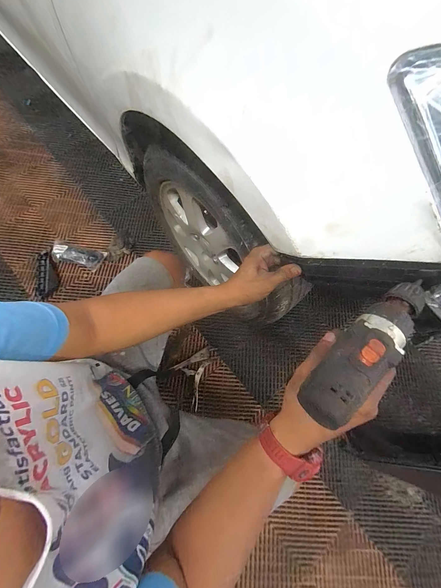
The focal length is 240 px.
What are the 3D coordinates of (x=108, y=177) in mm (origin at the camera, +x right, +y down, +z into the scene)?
(-499, -521, 1087)

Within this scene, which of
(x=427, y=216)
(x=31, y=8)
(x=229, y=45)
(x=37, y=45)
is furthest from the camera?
(x=37, y=45)

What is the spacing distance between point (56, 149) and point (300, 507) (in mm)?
1675

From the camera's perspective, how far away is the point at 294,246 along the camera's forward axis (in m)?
0.329

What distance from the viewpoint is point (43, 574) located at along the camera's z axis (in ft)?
0.609

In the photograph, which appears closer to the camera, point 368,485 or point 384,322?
point 384,322

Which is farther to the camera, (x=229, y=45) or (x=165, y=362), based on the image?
(x=165, y=362)

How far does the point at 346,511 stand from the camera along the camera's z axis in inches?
28.69

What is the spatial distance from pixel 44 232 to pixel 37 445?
1004mm

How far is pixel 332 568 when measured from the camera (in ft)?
2.228

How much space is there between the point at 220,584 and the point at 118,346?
316mm

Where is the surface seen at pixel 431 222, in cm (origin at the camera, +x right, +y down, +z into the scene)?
(20.7, -7.0, 22.6)

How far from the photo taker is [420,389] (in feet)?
2.834

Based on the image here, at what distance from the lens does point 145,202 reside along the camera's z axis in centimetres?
104.8

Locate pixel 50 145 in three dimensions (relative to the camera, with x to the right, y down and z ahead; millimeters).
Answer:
(-764, -673, 1103)

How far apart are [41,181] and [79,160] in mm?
186

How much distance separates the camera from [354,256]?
0.293 m

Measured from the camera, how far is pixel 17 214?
3.285 ft

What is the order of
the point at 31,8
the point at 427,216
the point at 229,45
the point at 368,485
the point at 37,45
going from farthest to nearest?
the point at 368,485, the point at 37,45, the point at 31,8, the point at 229,45, the point at 427,216

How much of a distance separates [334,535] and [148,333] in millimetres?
849

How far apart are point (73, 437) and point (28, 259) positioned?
35.26 inches

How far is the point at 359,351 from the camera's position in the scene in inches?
8.87

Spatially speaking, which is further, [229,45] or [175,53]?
[175,53]
